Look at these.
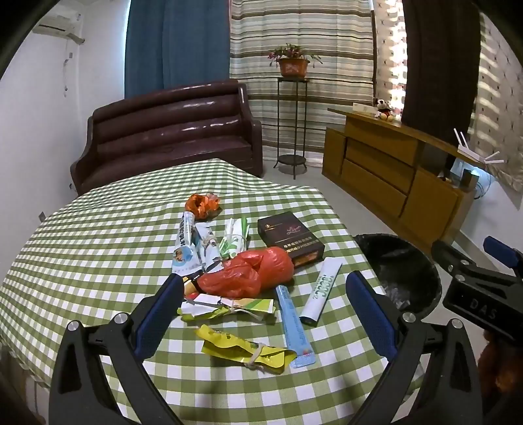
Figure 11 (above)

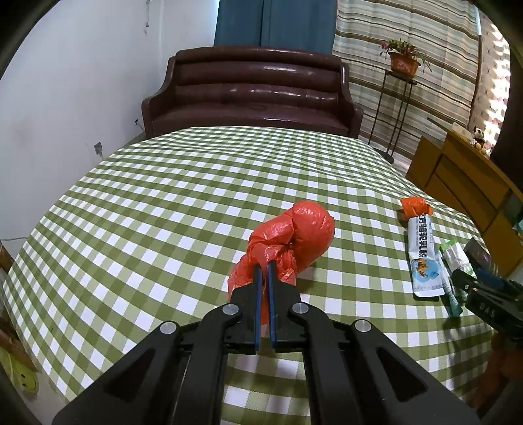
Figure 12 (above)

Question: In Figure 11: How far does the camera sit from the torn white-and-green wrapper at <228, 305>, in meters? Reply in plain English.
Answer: That's 0.181 m.

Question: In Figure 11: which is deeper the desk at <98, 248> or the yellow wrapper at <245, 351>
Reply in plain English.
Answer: The desk.

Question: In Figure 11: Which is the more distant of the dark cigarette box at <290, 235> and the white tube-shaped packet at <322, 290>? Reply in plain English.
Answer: The farther one is the dark cigarette box.

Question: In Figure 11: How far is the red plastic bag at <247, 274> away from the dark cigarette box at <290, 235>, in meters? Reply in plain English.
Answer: 0.086 m

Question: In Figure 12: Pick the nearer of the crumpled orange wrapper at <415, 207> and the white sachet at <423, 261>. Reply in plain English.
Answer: Looks like the white sachet.

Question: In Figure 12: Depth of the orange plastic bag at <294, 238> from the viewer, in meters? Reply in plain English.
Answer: It's about 0.130 m away.

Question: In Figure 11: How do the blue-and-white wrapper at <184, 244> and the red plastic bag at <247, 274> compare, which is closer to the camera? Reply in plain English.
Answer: Going with the red plastic bag.

